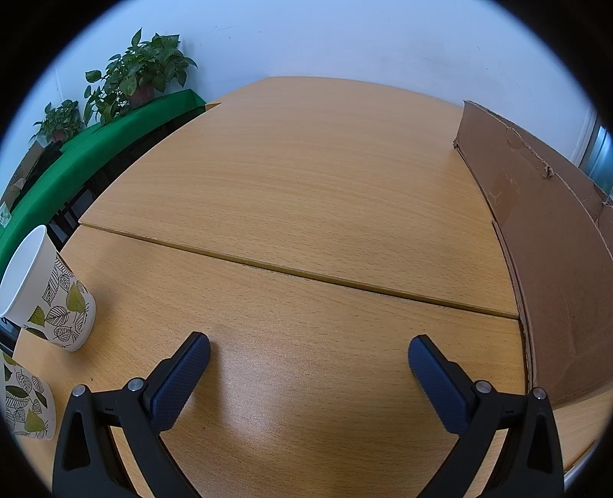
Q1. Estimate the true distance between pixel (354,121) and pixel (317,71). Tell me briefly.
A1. Straight-line distance, pixel (354,121) to pixel (317,71): 0.528 m.

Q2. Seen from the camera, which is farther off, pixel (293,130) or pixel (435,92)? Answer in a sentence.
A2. In terms of distance to the camera, between pixel (293,130) and pixel (435,92) the larger belongs to pixel (435,92).

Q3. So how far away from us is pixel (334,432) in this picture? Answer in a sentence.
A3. Judging by eye, pixel (334,432) is 0.088 m from the camera.

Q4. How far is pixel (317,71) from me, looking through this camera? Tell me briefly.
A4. The camera depth at pixel (317,71) is 0.581 m.

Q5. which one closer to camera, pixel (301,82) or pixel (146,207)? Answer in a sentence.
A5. The nearer to the camera, of pixel (301,82) and pixel (146,207), is pixel (146,207).

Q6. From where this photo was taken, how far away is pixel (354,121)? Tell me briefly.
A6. The camera sees pixel (354,121) at a depth of 0.287 m.

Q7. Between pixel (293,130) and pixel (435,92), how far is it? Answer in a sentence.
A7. Measured point to point, pixel (435,92) and pixel (293,130) are 0.644 m apart.

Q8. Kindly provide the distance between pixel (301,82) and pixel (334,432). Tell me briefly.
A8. The straight-line distance between pixel (301,82) and pixel (334,432) is 0.713 m.

